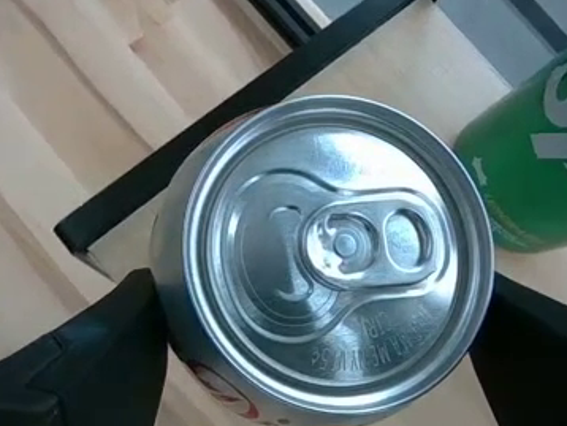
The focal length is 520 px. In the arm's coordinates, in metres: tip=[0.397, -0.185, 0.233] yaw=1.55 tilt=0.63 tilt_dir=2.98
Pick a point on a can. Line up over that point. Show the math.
Can: pixel (323, 251)
Going straight down, the gripper lands at: (332, 294)
Gap right in the picture ≈ -0.006 m
Gap up in the picture ≈ 0.005 m
Picture right, in the arm's axes = (cos(yaw), sin(yaw)) = (cos(1.55), sin(1.55)) = (0.021, 1.000)
Picture up, in the arm's axes = (-sin(yaw), cos(yaw)) = (-1.000, 0.021)
Move = gap right * picture right + gap up * picture up = -0.006 * (0.021, 1.000) + 0.005 * (-1.000, 0.021) = (-0.005, -0.006) m
Target = tip + move = (0.397, -0.185) + (-0.005, -0.006) = (0.392, -0.191) m
Length of the move = sqrt((-0.005)^2 + (-0.006)^2) = 0.008 m
Already lined up (within 0.02 m)? 0.008 < 0.02, so yes
